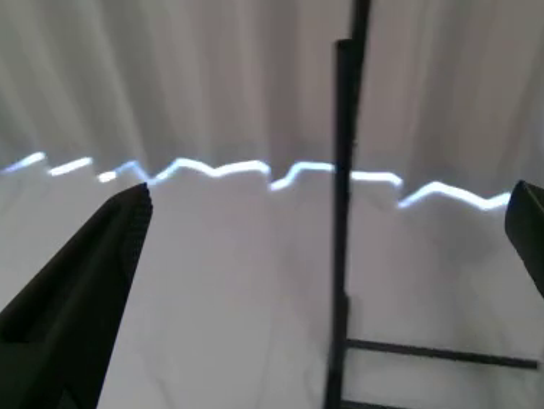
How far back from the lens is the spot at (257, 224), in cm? Roughly 135.7 cm
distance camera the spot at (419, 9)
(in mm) Roughly 1072 mm
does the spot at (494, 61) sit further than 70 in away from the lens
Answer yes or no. No
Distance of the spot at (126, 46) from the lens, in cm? Roughly 126.9 cm
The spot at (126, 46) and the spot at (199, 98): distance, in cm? Roughly 23.4 cm
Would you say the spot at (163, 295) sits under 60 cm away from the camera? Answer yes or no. No
